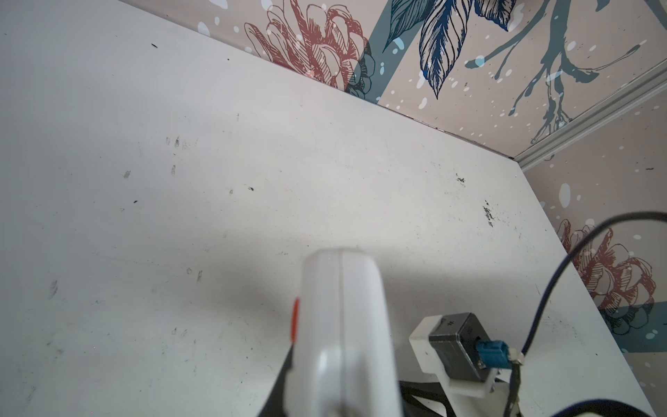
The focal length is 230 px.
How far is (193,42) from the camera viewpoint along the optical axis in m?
0.364

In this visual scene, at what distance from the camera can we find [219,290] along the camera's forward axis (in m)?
0.228

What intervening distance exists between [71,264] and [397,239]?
35.8 centimetres

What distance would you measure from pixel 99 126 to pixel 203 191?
0.121 m

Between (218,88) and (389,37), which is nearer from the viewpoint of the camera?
(218,88)

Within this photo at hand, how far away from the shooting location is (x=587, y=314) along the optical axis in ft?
1.668

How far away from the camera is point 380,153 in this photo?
44.5 cm

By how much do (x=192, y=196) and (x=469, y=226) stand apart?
47.5cm

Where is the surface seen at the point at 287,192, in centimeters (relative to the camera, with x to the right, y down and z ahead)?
(-6.0, -1.4, 31.4)

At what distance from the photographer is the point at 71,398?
0.529 feet

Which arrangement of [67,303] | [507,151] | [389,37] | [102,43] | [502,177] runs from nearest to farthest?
[67,303]
[102,43]
[389,37]
[502,177]
[507,151]

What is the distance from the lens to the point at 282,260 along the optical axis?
26.9 centimetres

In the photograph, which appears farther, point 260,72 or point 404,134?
point 404,134

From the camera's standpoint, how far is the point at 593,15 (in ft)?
1.477

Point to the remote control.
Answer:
(346, 325)

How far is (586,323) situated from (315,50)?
2.508 feet

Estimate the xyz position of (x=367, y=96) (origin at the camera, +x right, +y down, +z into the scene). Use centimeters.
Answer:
(8.2, -23.3, 54.7)

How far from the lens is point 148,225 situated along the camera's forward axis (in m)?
0.227
